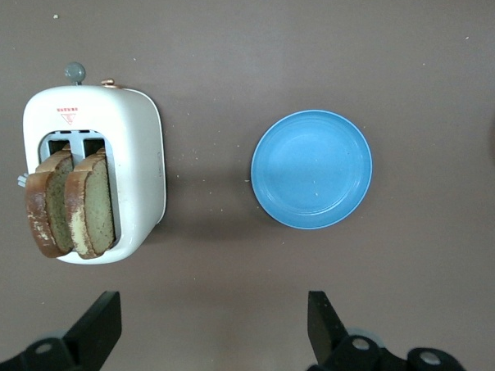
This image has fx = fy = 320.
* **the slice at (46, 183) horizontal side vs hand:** left
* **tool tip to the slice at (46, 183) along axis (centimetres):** 15.9
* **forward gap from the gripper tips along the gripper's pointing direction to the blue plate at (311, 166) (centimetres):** 37.6
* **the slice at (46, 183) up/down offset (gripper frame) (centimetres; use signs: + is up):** 4.3
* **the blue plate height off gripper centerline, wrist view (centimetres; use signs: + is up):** 4.8
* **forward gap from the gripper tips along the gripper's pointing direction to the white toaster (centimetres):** 20.8
